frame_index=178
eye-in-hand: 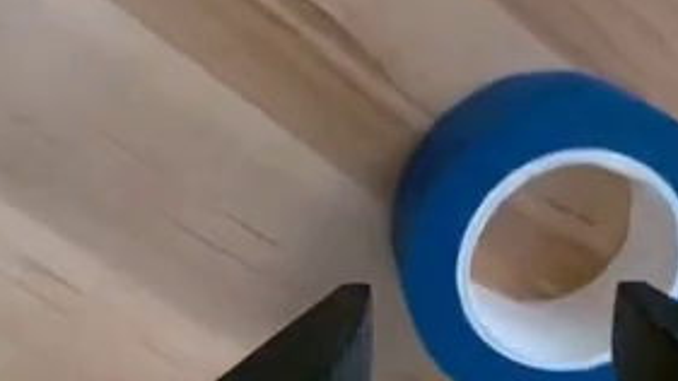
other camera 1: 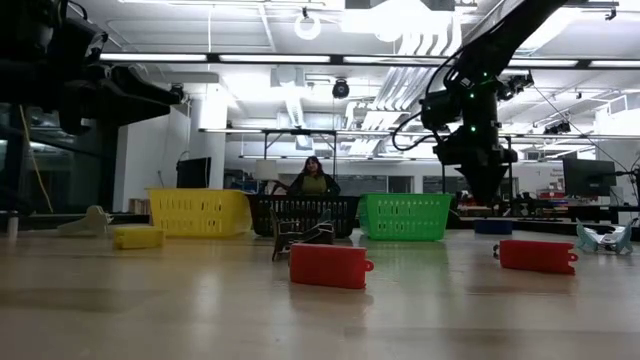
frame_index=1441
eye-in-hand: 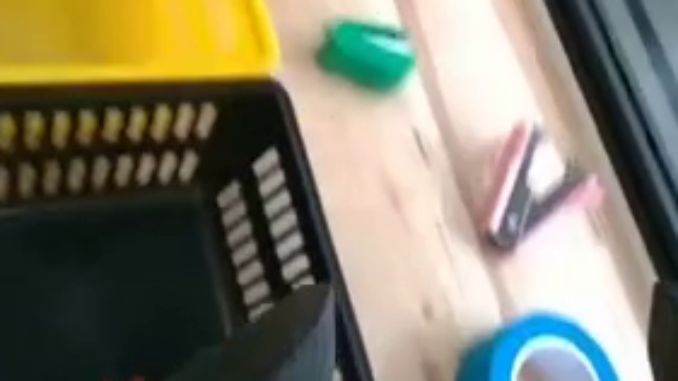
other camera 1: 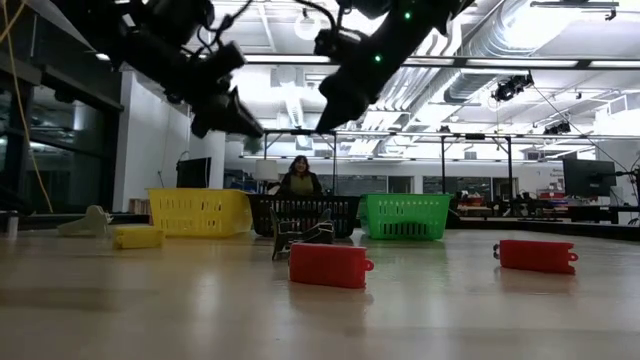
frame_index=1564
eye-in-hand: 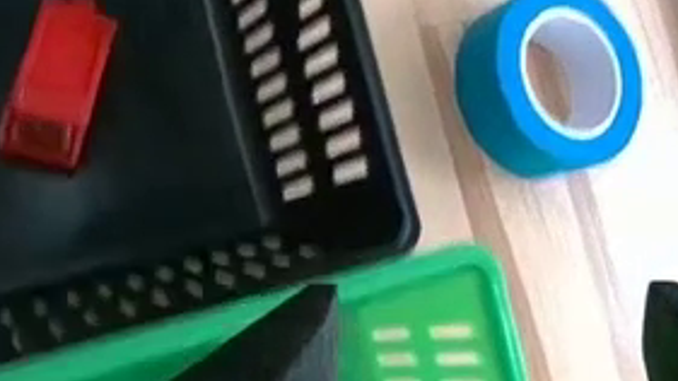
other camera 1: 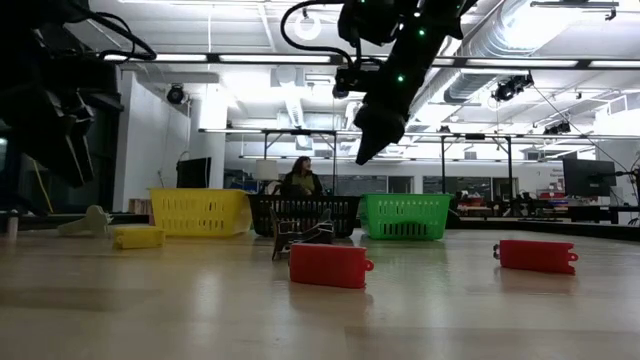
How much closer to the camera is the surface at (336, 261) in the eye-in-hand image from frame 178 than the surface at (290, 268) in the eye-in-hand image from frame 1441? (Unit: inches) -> 3.1 inches.
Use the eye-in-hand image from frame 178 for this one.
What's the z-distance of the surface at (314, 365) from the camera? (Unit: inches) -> 3.2 inches.
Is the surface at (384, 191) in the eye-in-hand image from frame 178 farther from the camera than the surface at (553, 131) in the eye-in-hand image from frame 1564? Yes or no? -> No.
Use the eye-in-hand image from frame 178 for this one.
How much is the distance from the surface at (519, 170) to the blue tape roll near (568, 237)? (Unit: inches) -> 1.5 inches.
